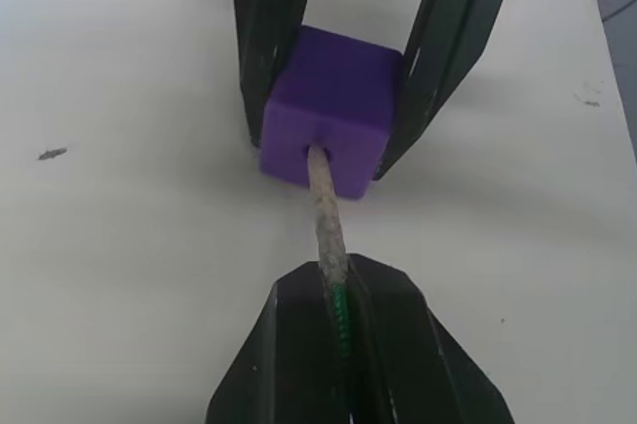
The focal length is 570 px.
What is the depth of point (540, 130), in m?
0.168
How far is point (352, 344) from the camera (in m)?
0.081
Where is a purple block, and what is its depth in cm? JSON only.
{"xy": [336, 90], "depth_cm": 13.3}
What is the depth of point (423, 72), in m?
0.128
